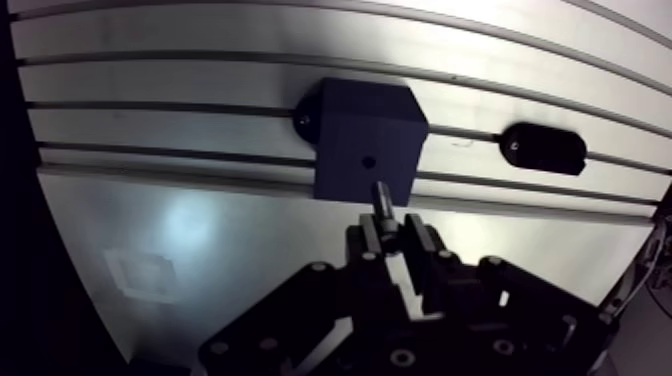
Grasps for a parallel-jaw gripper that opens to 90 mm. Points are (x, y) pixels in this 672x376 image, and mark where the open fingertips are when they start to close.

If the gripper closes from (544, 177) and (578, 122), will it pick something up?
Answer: Yes

